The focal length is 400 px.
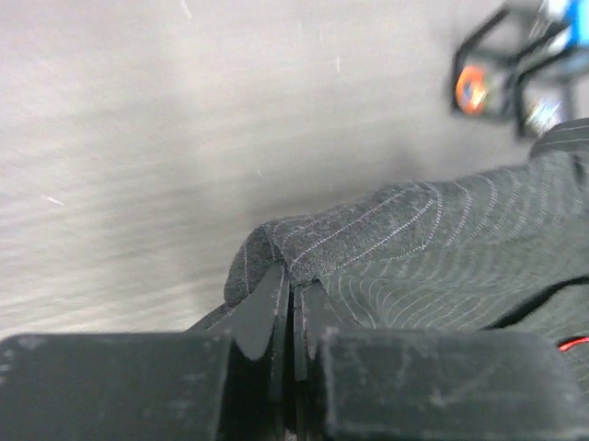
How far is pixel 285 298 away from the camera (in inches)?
4.22

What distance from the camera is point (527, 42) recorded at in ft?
1.336

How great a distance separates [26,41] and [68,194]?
13.8 cm

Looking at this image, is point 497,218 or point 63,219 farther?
point 63,219

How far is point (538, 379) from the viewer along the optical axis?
3.2 centimetres

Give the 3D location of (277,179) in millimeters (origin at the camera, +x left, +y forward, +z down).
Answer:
(16, 373, -38)

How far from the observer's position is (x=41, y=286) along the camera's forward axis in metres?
0.327

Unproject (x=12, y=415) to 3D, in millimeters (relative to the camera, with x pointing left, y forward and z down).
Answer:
(22, 30, 15)

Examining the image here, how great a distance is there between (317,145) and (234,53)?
0.383 feet

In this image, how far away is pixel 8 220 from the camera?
327 millimetres

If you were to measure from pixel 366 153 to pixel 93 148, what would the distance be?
0.250m

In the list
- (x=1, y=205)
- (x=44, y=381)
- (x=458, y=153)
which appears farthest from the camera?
(x=458, y=153)

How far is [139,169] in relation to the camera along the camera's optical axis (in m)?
0.350

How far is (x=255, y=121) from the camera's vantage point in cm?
37.4

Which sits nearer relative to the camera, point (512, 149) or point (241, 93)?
point (241, 93)

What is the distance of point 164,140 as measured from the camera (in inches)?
14.03

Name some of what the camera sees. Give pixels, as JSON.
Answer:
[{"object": "cloth", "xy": [479, 240]}, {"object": "tiny red tag", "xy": [574, 342]}]

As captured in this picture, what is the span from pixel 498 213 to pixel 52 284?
334 millimetres
